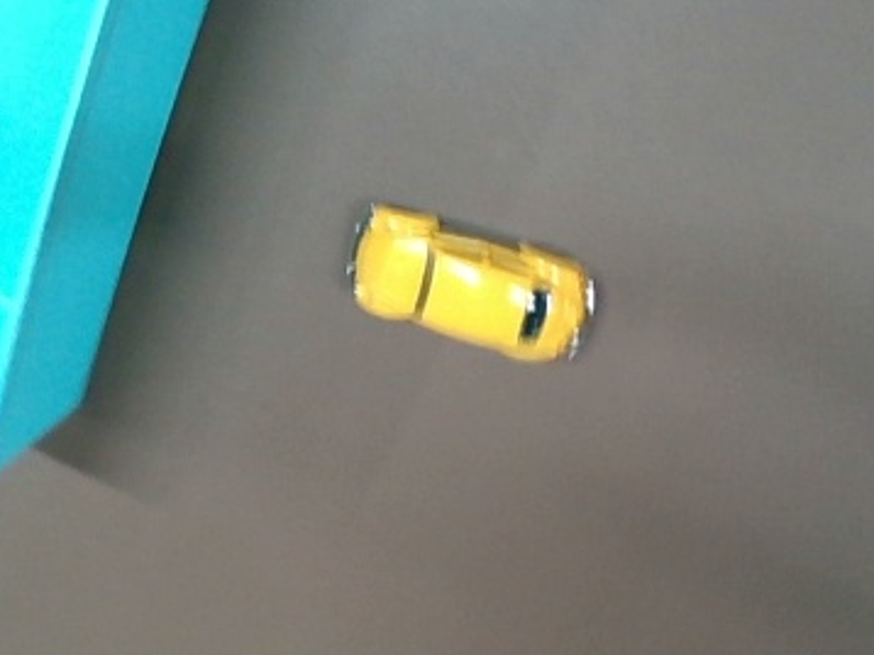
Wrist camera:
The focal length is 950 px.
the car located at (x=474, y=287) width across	47 mm
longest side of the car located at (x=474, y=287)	110 mm
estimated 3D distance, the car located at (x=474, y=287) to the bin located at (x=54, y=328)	187 mm
